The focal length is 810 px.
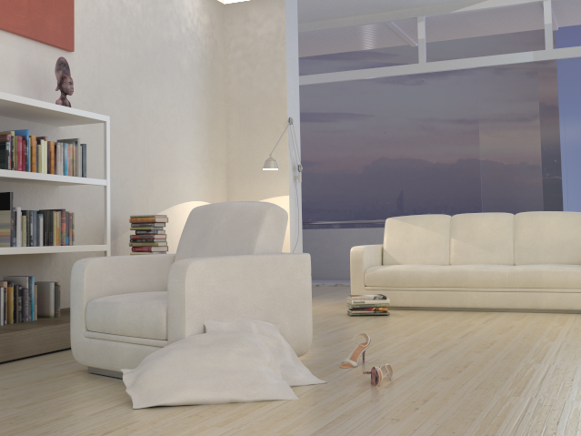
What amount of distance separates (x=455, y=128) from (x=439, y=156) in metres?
0.65

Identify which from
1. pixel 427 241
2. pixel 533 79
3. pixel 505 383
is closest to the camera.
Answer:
pixel 505 383

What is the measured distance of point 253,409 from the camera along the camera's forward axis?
3.16m

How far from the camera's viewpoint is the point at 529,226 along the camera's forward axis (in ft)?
24.4

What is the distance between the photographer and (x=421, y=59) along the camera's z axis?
34.1ft

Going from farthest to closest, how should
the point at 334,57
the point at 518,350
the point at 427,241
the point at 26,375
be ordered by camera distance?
the point at 334,57 → the point at 427,241 → the point at 518,350 → the point at 26,375

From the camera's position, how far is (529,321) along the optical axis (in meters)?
6.17

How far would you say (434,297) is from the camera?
281 inches

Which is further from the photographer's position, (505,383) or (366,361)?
(366,361)

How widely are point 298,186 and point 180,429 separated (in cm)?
581

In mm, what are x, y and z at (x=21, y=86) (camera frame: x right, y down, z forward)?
(-1894, -927, 5558)

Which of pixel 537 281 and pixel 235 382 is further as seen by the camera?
pixel 537 281

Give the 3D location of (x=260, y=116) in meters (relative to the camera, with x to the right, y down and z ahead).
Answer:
(-0.31, -1.07, 8.40)

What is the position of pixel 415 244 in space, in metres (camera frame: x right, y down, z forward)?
(1.18, 0.25, 7.78)

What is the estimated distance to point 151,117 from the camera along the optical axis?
23.5ft

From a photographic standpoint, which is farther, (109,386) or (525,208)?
(525,208)

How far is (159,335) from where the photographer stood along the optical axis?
362 cm

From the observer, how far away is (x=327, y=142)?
15.2m

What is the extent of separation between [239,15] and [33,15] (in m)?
3.24

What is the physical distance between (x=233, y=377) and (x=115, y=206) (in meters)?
3.57

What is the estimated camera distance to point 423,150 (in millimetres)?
15845

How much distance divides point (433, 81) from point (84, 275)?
42.3 feet

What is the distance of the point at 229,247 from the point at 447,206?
1229 cm
